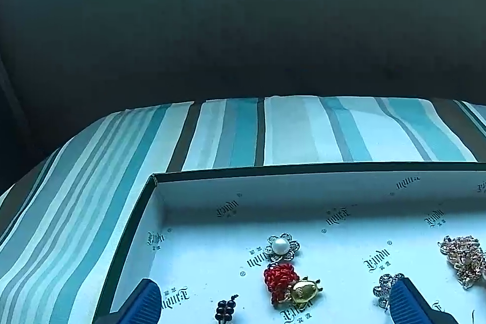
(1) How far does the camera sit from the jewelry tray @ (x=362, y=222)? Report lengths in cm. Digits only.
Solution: 19.8
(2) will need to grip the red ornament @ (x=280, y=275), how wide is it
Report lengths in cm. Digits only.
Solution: 1.8
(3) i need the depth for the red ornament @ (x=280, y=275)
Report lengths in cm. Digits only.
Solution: 16.4
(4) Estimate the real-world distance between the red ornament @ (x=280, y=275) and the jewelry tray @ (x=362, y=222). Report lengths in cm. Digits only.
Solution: 7.1
